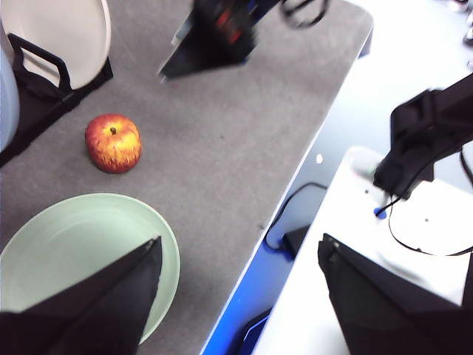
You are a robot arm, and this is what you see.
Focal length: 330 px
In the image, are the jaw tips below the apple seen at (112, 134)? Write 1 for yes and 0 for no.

1

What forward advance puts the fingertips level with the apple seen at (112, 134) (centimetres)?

31.3 centimetres

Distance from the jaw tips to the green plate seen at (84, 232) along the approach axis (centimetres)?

25.8 centimetres

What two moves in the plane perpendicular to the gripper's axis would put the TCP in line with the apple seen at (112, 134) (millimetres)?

left by 167 millimetres; down by 29 millimetres

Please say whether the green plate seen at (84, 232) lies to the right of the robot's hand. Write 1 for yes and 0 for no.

0

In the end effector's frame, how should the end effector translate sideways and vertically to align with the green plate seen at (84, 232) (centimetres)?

left by 19.8 centimetres; down by 14.1 centimetres

